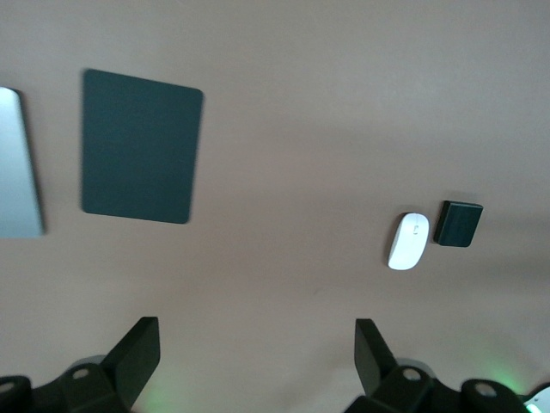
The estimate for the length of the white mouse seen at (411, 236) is 109 millimetres.
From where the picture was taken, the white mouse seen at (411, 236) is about 596 millimetres away.
